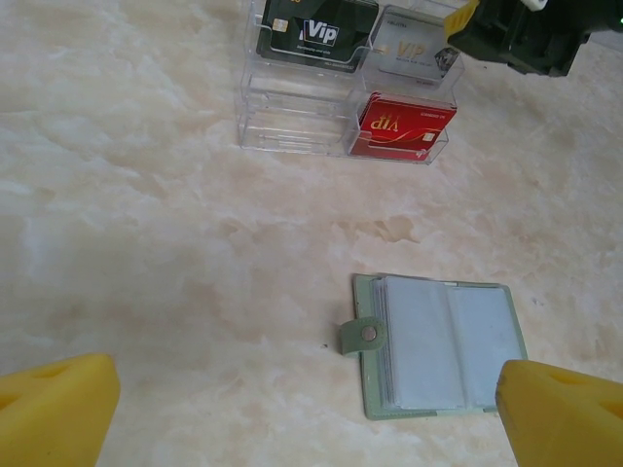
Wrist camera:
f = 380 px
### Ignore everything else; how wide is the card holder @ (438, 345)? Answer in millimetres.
Roughly 103 mm

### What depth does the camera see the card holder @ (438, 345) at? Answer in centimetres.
Roughly 29.5 cm

